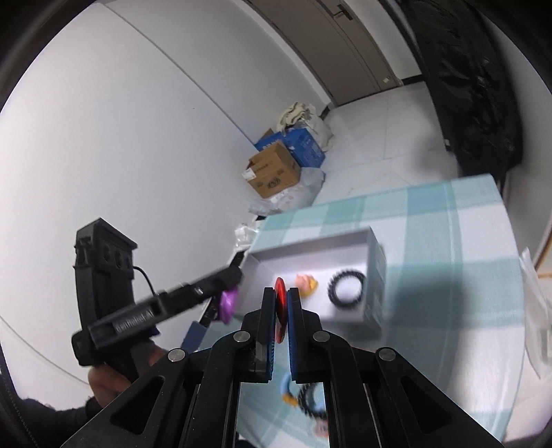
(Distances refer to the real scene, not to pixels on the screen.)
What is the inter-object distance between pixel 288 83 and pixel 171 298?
216.5 centimetres

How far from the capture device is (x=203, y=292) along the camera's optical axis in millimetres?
151

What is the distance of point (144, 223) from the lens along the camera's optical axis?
849mm

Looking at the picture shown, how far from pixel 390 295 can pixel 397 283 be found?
0.63 inches

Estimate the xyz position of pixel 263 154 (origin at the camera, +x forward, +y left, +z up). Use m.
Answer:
(1.172, 0.109, 0.497)

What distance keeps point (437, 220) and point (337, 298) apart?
0.158 meters

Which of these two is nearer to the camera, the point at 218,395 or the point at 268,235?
the point at 218,395

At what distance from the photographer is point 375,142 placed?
3.846 ft

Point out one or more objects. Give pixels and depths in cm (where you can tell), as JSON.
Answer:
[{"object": "red disc", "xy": [279, 307], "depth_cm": 11.2}, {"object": "black coil tie", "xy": [346, 288]}, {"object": "pink charm", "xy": [305, 283], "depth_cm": 26.3}]

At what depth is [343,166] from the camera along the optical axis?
1214 millimetres

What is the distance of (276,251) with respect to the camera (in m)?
0.283

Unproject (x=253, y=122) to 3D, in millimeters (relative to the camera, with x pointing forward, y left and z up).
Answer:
(1338, 198, 830)

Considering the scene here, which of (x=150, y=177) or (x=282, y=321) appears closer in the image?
(x=282, y=321)

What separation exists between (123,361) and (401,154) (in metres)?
1.263

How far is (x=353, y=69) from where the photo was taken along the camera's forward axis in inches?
63.18

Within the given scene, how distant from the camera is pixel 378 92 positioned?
1707mm

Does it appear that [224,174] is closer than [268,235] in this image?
No

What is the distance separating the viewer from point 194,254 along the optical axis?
3.387 ft
